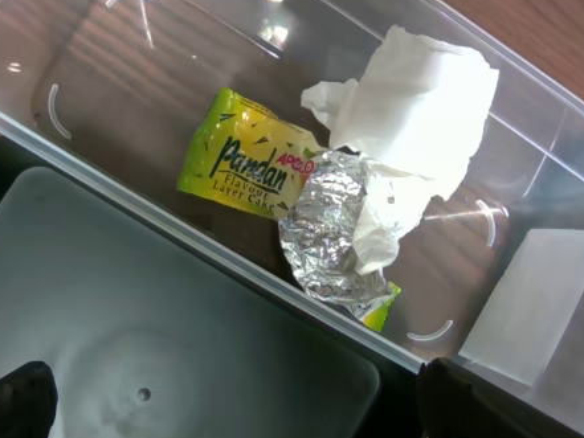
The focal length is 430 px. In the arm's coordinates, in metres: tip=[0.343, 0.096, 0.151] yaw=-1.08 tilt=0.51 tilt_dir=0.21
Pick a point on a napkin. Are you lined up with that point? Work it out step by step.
Napkin: pixel (415, 90)
Spot straight below the gripper: (195, 298)
Error right in the image ≈ 0.088 m
Error up in the image ≈ 0.098 m
Image right, in the arm's axes = (cos(yaw), sin(yaw)) = (cos(-1.08), sin(-1.08)) = (0.471, -0.882)
Image up, in the arm's axes = (-sin(yaw), cos(yaw)) = (0.882, 0.471)
Move = error right × image right + error up × image up = 0.088 × (0.471, -0.882) + 0.098 × (0.882, 0.471) = (0.128, -0.031) m
Target = tip + move = (0.343, 0.096) + (0.128, -0.031) = (0.471, 0.065) m
Length of the move = √(0.128² + (-0.031)²) = 0.132 m
Lined up (within 0.02 m)? 0.132 ≥ 0.02, so no
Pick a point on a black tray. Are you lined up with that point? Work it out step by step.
Black tray: pixel (143, 322)
Spot straight below the gripper: (195, 298)
Error right in the image ≈ -0.029 m
Error up in the image ≈ -0.014 m
Image right, in the arm's axes = (cos(yaw), sin(yaw)) = (cos(-1.08), sin(-1.08)) = (0.471, -0.882)
Image up, in the arm's axes = (-sin(yaw), cos(yaw)) = (0.882, 0.471)
Move = error right × image right + error up × image up = -0.029 × (0.471, -0.882) + (-0.014) × (0.882, 0.471) = (-0.026, 0.019) m
Target = tip + move = (0.343, 0.096) + (-0.026, 0.019) = (0.317, 0.115) m
Length of the move = √((-0.026)² + 0.019²) = 0.032 m
Lined up (within 0.02 m)? 0.032 ≥ 0.02, so no
